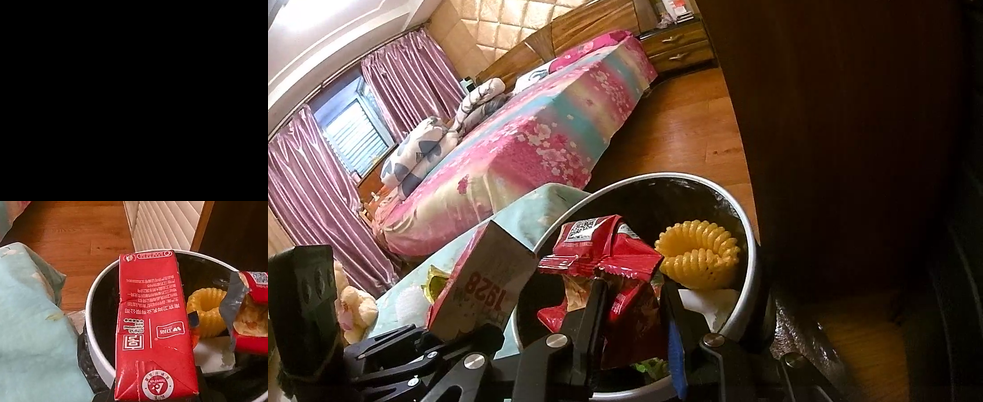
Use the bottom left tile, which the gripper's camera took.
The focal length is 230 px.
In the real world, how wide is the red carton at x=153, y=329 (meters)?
about 0.030 m
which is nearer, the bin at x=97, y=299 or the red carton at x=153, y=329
the red carton
